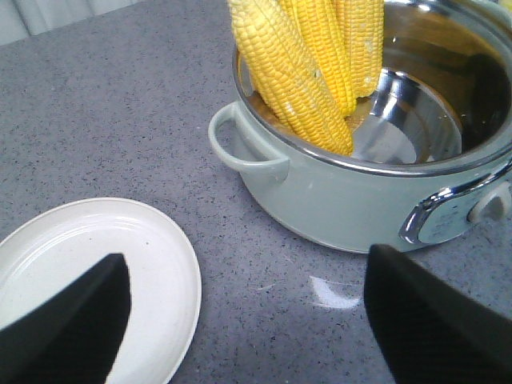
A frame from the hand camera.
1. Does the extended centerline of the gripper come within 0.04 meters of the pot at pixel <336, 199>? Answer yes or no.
no
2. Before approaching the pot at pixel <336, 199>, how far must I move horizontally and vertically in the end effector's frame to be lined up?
right 68 millimeters, down 50 millimeters
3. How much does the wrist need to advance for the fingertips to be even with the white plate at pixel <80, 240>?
226 millimeters
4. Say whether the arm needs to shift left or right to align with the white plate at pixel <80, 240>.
left
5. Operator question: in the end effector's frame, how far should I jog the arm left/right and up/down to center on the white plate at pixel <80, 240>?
left 152 millimeters, down 122 millimeters
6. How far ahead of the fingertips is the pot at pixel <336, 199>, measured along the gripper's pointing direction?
159 millimeters
